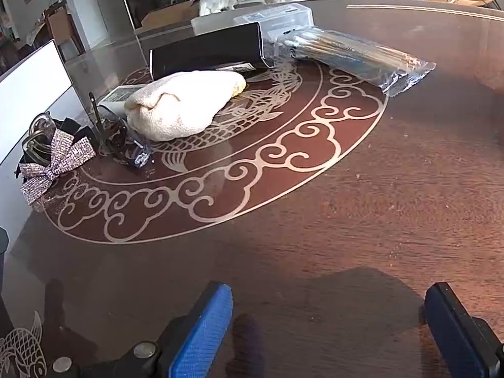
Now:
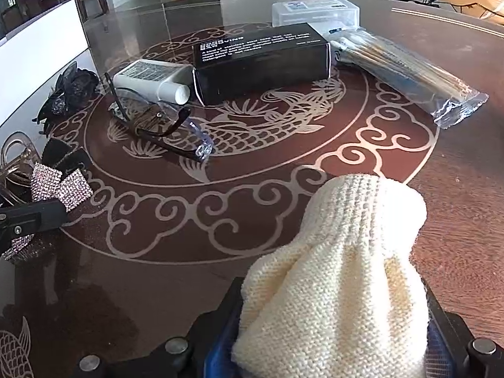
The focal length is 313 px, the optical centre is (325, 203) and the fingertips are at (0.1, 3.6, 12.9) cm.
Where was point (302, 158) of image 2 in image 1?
[265, 139]
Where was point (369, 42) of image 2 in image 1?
[319, 36]
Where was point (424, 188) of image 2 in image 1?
[374, 146]
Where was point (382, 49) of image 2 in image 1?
[331, 40]
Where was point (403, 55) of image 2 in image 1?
[351, 42]
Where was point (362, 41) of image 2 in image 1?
[312, 36]
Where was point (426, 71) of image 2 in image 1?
[373, 52]
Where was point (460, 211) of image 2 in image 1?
[408, 159]
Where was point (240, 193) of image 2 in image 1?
[213, 175]
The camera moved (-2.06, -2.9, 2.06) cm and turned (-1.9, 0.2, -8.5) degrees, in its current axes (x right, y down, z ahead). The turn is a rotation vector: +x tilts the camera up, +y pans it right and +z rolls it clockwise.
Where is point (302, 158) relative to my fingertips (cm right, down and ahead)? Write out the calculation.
In image 1: (265, 139)
Lens distortion: small
Without the rotation = (265, 139) rotated by (1.9, -0.2, 8.5) degrees = (274, 120)
Shift in y = 120 − 158 = -38 px
Pixels from centre = 120 − 203 = -83 px
Depth = (focal length × move down − pixels from centre × move ahead) / shift = (313 × (-2.9) − (-83) × 2.06) / (-38) = (-907.7 − (-170.98)) / (-38) = -736.72 / (-38) = 19.4 cm
Right of the camera = (x − centre x) × depth / focal length = (302 − 325) × 19.4 / 313 = -1.4 cm
Down from the camera = (y − centre y) × depth / focal length = (158 − 203) × 19.4 / 313 = -2.8 cm
Offset = (right, down, depth) − fingertips = (-1.4, -2.8, 19.4) − (0.1, 3.6, 12.9) = (-1.5, -6.4, 6.5) cm
Would closing now pinch that exact spot? no
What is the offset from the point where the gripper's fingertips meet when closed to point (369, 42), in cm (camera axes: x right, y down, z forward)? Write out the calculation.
In image 1: (319, 36)
Lens distortion: too large to triangulate
Depth ≈ 25.0 cm
Right of the camera ≈ 3.9 cm
Down from the camera ≈ -14.4 cm
Offset = (right, down, depth) − fingertips = (3.9, -14.4, 25.0) − (0.1, 3.6, 12.9) = (3.8, -18.0, 12.1) cm
Would closing now pinch that exact spot? no
